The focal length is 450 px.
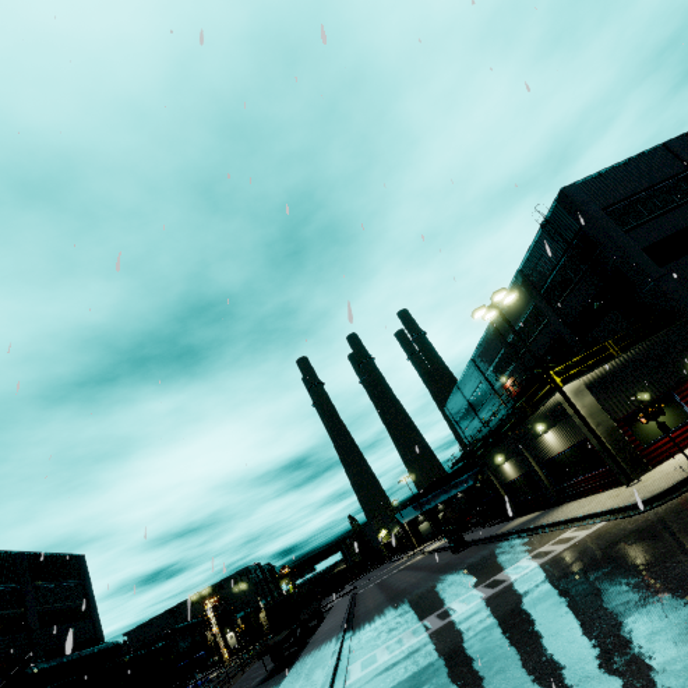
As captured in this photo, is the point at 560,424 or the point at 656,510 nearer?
the point at 656,510

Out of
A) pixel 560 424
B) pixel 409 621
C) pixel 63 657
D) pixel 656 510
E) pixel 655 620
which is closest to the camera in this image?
pixel 655 620

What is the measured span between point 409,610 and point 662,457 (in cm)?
1359

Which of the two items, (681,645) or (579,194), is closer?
(681,645)

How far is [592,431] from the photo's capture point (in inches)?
759

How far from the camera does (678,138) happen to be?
28.5 m

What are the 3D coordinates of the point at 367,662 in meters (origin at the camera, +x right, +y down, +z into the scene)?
(0.86, 11.16, 15.33)

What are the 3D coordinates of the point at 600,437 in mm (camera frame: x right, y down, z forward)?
(11166, 4095, 19154)

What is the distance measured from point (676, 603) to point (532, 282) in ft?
95.1

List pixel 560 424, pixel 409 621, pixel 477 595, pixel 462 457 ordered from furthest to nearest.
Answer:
pixel 462 457, pixel 560 424, pixel 409 621, pixel 477 595

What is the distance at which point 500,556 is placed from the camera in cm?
2180

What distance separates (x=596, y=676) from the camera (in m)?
6.20

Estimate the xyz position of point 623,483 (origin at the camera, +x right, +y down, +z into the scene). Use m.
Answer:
(12.87, 6.46, 20.25)

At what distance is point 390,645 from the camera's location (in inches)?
628

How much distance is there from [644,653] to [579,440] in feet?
57.7

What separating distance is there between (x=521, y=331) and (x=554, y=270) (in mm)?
8194

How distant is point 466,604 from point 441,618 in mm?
1019

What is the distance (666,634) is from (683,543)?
411 cm

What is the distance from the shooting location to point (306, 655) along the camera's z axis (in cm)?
2410

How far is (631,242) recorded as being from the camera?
24750mm

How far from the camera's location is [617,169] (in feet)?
90.2

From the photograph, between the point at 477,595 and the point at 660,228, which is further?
the point at 660,228

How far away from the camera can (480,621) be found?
1228cm
